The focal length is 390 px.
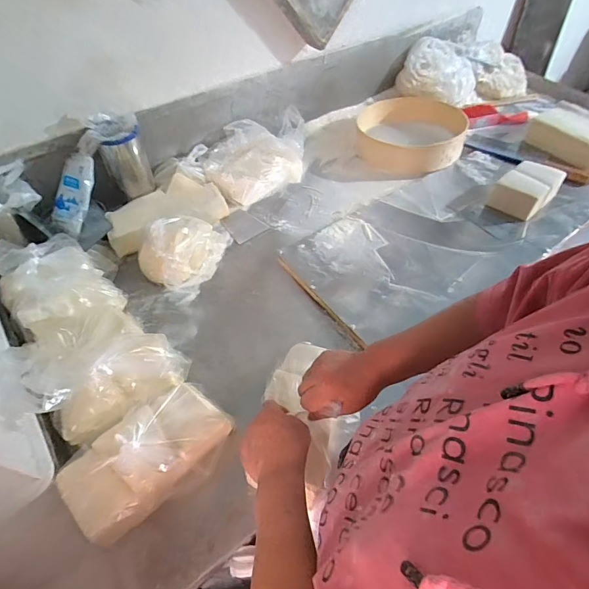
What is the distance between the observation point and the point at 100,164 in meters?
0.86

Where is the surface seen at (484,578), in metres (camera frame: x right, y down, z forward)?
(0.088, 0.131, 0.177)

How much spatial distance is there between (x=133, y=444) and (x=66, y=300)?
12.88 inches

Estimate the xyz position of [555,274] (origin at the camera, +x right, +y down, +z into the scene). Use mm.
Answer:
(230, -18, 340)

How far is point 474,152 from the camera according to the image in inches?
44.30

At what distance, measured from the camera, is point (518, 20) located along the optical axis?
168.3 centimetres

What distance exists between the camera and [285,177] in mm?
1066

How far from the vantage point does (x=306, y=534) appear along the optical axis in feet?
1.16

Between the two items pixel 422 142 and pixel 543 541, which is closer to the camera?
pixel 543 541

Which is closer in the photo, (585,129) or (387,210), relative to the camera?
(387,210)

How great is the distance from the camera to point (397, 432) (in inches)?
13.26

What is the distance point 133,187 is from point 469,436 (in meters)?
0.91

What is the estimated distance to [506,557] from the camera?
0.578 ft

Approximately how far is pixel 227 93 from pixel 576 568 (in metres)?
1.10

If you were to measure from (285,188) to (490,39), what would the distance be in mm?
1366

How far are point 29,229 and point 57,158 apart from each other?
6.56 inches

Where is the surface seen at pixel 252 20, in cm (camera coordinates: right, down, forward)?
(-11.2, -73.8, 103.8)

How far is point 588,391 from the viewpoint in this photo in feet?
0.66

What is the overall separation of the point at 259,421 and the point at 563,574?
1.145 feet

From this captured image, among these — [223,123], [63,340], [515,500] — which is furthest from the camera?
[223,123]

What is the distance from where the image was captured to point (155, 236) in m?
0.79

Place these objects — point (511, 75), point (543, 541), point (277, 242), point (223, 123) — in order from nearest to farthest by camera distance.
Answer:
point (543, 541), point (277, 242), point (223, 123), point (511, 75)
